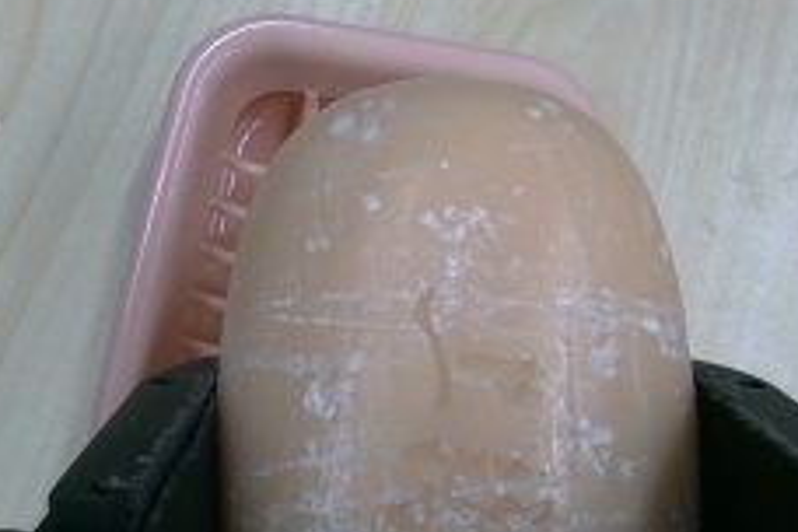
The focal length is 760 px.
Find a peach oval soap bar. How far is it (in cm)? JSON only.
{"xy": [456, 407], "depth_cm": 7.4}
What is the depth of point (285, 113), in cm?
15.9
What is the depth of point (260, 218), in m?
0.087
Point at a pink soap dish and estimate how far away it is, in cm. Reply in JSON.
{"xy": [274, 64], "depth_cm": 15.2}
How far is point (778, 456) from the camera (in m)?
0.075
